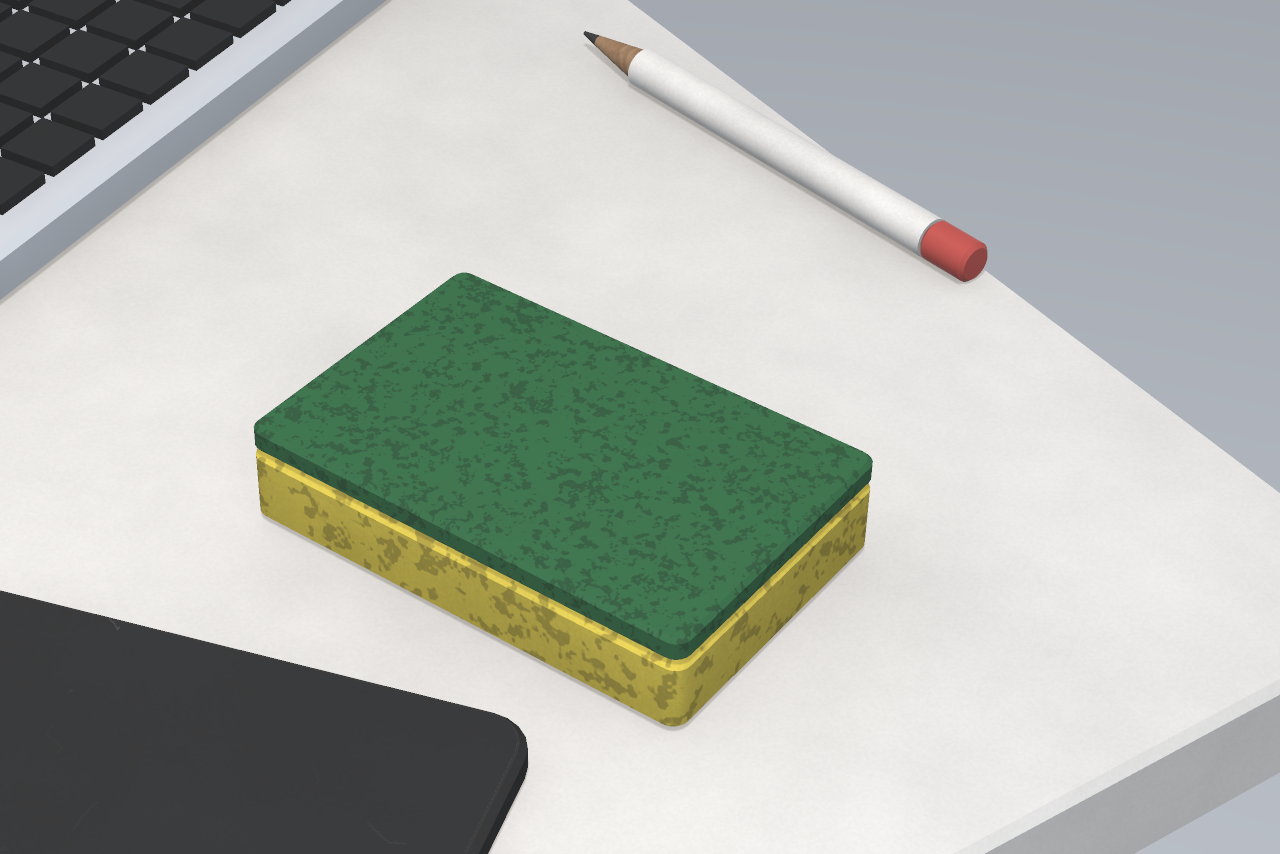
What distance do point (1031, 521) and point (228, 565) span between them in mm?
171

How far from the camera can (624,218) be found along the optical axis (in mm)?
675

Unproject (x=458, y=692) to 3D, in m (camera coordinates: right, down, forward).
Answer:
(-0.036, 0.053, 0.544)

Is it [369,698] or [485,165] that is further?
[485,165]

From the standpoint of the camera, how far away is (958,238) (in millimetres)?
653

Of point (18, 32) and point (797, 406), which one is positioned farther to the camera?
point (18, 32)

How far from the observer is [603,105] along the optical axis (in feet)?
2.347

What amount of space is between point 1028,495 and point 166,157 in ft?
0.769

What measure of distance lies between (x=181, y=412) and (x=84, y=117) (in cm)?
10.2

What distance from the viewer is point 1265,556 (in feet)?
1.910

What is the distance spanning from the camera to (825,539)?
1.834 feet

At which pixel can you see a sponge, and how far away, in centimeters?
[566, 493], 55.4 centimeters

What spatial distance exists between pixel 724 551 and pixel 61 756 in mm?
134

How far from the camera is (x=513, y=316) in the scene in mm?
600

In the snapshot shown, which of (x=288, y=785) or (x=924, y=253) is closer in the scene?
(x=288, y=785)

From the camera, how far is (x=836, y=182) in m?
0.674

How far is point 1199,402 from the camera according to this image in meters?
1.743

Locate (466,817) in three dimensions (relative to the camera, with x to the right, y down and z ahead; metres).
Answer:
(-0.032, 0.072, 0.507)
